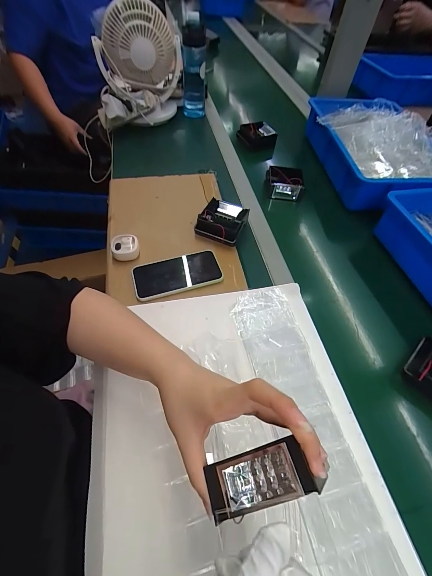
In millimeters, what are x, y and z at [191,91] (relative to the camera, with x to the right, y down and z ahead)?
(-83, -674, 939)

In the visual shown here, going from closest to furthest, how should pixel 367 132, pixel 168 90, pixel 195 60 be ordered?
pixel 367 132 < pixel 168 90 < pixel 195 60

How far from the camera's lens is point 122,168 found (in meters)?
0.974

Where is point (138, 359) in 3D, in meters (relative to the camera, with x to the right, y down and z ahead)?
(-0.083, 0.076, 0.290)

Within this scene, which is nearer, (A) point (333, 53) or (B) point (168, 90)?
(B) point (168, 90)

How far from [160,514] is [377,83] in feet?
4.538

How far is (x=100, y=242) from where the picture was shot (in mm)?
1115

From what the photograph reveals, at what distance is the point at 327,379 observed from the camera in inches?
16.42

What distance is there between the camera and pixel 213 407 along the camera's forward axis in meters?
0.218

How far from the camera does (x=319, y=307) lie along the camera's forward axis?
79.5cm

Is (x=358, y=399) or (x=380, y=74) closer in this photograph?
(x=358, y=399)

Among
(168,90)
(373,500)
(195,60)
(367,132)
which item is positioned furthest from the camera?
(195,60)

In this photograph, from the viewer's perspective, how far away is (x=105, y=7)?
124.3cm

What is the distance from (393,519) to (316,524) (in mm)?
96

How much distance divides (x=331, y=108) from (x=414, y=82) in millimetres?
485

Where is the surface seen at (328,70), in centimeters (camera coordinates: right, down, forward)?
(40.2, -77.3, 97.4)

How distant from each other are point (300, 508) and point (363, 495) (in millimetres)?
79

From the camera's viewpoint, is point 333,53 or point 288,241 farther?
point 333,53

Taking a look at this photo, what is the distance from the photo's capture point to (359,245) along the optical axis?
71.0 centimetres

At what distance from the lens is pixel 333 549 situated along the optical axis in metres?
0.298

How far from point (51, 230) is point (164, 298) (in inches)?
35.49

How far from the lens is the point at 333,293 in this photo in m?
0.764

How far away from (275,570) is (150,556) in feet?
0.639
